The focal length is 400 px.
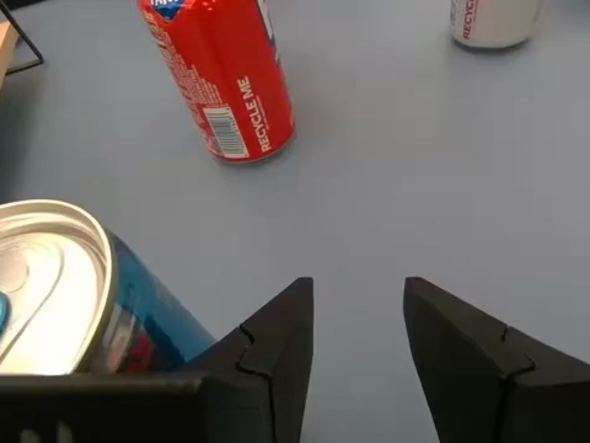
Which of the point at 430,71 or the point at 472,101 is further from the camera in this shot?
the point at 430,71

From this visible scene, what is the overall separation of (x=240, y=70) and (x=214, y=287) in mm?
117

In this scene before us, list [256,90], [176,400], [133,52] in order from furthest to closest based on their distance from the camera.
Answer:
[133,52]
[256,90]
[176,400]

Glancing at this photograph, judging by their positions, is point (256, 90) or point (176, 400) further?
point (256, 90)

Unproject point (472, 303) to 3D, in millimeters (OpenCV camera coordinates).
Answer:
(82, 38, 179)

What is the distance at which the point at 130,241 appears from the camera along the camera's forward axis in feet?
0.826

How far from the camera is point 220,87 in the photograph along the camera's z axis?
0.729ft

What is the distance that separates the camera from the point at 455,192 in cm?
22.2

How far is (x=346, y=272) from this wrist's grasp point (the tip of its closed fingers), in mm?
96

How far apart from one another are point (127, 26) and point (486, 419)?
52.4 cm

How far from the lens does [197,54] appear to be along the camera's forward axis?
8.18 inches

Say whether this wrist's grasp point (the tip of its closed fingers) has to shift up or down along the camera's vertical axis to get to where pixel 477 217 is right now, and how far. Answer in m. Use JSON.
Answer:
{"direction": "up", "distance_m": 0.022}

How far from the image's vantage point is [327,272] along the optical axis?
0.207 metres

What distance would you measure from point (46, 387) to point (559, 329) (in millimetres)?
189

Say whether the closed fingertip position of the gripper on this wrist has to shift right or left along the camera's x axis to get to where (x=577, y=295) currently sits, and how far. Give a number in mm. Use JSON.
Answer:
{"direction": "right", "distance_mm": 110}

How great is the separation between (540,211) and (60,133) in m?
0.367

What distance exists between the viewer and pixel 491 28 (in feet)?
0.917

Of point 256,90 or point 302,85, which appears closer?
point 256,90

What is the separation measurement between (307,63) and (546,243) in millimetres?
242

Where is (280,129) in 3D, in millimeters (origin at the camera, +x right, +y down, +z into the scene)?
(-9, -59, 258)

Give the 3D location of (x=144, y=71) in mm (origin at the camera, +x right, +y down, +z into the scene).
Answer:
(-143, -142, 389)

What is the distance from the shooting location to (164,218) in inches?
10.20

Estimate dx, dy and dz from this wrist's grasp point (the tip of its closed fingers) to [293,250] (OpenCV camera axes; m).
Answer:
(-0.018, -0.004, 0.113)

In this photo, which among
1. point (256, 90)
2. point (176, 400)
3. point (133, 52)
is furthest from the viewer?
point (133, 52)

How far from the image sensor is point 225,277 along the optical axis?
21.9 centimetres

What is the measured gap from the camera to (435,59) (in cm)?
31.1
